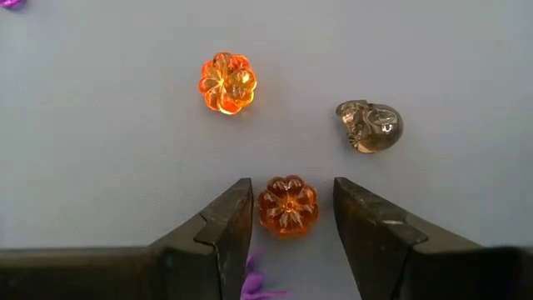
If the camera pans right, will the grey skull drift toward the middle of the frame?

Yes

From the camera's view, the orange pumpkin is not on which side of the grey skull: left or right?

Right

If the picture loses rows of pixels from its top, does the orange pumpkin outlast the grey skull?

Yes

